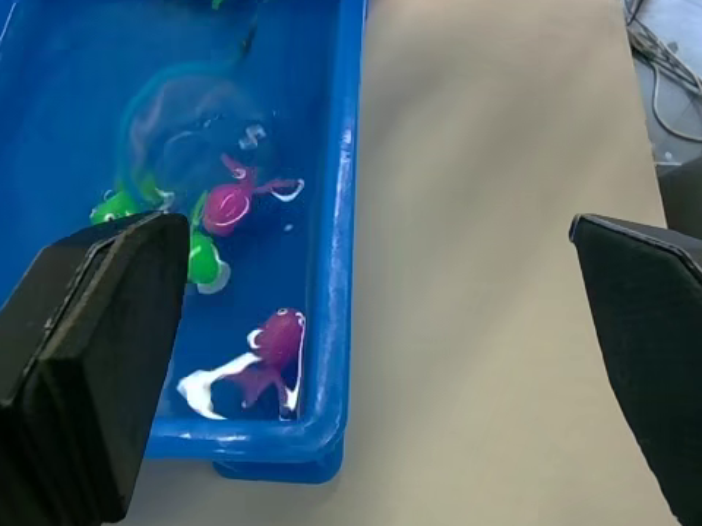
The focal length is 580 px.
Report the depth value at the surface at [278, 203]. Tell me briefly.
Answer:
It's roughly 0.243m from the lens.
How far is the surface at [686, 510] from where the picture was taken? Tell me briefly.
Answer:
Approximately 0.072m.
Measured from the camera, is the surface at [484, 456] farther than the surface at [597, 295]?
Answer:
yes
